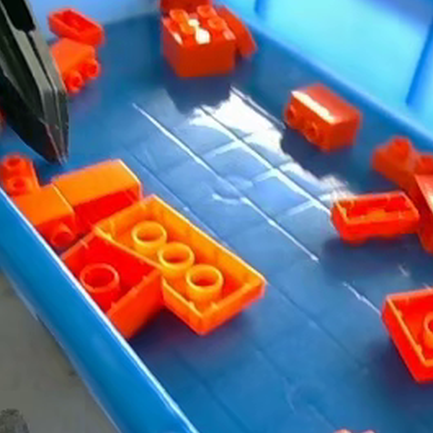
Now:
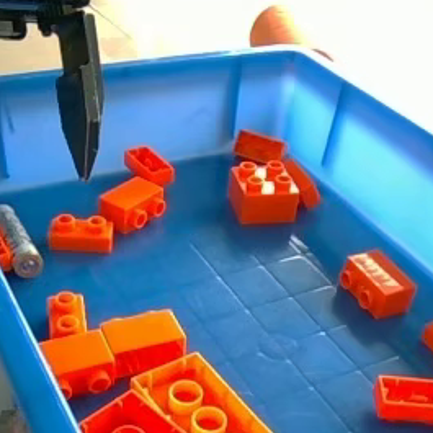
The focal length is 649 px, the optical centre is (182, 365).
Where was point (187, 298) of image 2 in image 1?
[135, 153]
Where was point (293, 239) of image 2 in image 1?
[234, 88]
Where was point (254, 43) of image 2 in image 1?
out of view
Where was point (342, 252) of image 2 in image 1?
[284, 93]
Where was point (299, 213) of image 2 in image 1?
[237, 61]
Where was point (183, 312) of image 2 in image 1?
[134, 165]
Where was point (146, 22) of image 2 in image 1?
out of view
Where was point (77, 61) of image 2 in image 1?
out of view
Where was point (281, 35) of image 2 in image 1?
out of view
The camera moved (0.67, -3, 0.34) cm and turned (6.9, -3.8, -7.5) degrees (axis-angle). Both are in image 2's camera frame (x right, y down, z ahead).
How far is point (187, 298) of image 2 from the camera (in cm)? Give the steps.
Match in image 1: (135, 153)
Lens distortion: small
With the camera's turn undone = (135, 153) rotated by (-6.9, 3.8, 7.5) degrees = (201, 235)
Disparity in y = 235 - 298 = -63 px
Pixels from centre = 235 - 365 = -130 px
Depth = (focal length * move down - pixels from centre * move ahead) / disparity = (649 * (-3) - (-130) * 0.34) / (-63) = (-1947 - (-44.2)) / (-63) = -1902.8 / (-63) = 30.2 cm
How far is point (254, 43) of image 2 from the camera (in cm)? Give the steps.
Match in image 1: out of view, so can't triangulate
Depth: about 46.7 cm
